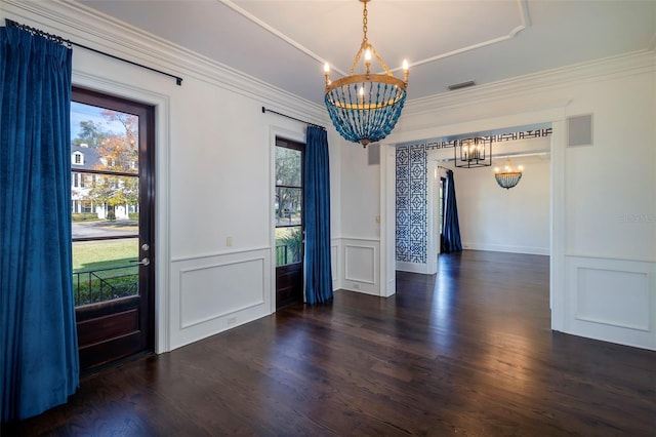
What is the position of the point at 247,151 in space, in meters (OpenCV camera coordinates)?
(-1.01, -0.84, 3.96)

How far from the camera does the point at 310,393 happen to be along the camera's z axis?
2.48 m

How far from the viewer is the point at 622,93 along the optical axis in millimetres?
3393

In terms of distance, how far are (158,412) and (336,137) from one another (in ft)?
14.8

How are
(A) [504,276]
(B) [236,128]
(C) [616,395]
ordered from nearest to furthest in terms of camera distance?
1. (C) [616,395]
2. (B) [236,128]
3. (A) [504,276]

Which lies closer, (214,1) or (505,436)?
(505,436)

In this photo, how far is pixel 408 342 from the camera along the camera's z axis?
3.43 meters

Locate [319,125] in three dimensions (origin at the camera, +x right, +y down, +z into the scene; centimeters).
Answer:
(-14, -149, 507)

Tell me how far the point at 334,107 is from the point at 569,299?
3.59 meters

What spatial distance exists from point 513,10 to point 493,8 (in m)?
0.17

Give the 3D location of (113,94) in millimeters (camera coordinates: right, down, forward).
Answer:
(-1935, -1113, 2842)

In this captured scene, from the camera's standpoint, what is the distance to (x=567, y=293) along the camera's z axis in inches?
146

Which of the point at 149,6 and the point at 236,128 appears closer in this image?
the point at 149,6

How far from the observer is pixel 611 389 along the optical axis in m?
2.53

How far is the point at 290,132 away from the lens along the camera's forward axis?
455 centimetres

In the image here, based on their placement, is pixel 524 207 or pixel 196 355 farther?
pixel 524 207

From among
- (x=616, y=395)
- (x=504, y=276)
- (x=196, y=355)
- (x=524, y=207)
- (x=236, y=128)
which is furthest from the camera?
(x=524, y=207)

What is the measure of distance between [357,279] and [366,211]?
1192 millimetres

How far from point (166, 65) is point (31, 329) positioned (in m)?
2.55

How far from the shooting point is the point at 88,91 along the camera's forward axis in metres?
2.72

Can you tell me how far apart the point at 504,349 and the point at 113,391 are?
11.8ft

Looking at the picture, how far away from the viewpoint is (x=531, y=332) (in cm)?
367

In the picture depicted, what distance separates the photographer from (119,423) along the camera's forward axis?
2133 millimetres
